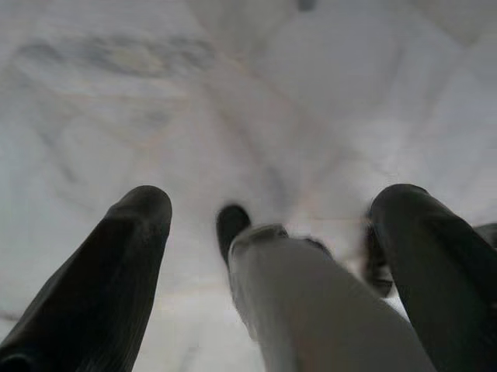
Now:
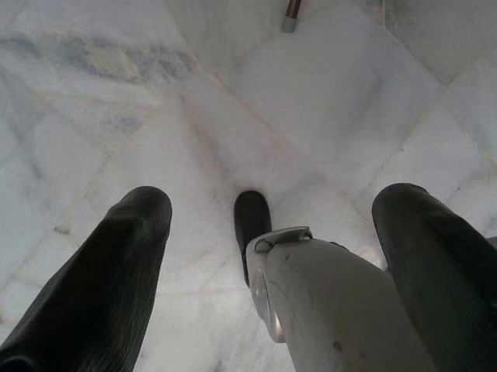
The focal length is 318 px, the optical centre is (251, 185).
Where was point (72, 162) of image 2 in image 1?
[104, 162]
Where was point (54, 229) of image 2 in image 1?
hidden
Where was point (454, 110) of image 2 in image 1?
[478, 71]
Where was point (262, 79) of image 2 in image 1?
[285, 60]
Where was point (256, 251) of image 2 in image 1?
moved
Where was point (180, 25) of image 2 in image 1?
[199, 14]
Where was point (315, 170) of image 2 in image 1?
[347, 146]
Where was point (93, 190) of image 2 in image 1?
[128, 188]
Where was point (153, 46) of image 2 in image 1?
[174, 39]
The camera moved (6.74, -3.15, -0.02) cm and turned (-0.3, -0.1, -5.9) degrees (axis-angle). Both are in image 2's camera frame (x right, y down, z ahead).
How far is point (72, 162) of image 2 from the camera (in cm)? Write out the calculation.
Match in image 1: (104, 162)
Lens distortion: small
Without the rotation = (104, 162) rotated by (0.3, 0.1, 5.9) degrees = (108, 145)
Parallax in x = 108 - 72 = 36 px
Pixels from centre = 108 - 251 = -143 px
Depth = (focal length * move right - pixels from centre * move ahead) / parallax = (318 * 6.74 - (-143) * (-0.02)) / 36 = (2143.32 - 2.86) / 36 = 2140.46 / 36 = 59.5 cm
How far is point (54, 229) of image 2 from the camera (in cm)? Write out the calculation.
Match in image 1: hidden, so can't triangulate
Depth: about 59.8 cm
